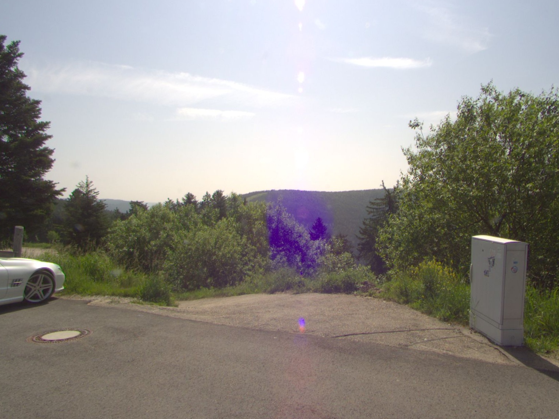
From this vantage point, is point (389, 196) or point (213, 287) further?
point (389, 196)

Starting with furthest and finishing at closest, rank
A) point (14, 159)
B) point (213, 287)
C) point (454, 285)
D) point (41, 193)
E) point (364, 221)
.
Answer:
point (364, 221)
point (41, 193)
point (14, 159)
point (213, 287)
point (454, 285)

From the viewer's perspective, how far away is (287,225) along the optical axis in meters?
18.1

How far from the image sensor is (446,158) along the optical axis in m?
10.0

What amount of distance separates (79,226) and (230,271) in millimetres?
20535

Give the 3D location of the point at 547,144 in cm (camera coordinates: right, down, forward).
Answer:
(721, -170, 940)

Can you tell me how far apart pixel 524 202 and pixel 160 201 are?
22938 mm

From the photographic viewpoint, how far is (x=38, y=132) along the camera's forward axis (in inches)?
739

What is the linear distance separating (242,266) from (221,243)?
4.11 ft

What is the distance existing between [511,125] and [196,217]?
718 inches

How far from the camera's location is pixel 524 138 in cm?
922

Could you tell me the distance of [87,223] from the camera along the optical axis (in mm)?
28840

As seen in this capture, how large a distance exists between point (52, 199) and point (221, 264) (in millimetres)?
11009

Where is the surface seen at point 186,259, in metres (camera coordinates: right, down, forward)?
(-3.82, 2.01, 15.08)

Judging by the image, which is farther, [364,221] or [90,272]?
[364,221]

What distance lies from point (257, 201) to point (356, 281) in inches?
512

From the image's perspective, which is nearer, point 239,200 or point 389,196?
point 239,200

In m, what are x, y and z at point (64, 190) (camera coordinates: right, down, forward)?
(-11.45, -0.96, 19.95)

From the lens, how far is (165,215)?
2453cm

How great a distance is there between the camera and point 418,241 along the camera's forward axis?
11909 millimetres

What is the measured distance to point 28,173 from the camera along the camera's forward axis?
17746mm

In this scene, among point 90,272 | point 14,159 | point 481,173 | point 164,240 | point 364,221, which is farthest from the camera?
point 364,221

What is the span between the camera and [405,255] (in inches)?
464
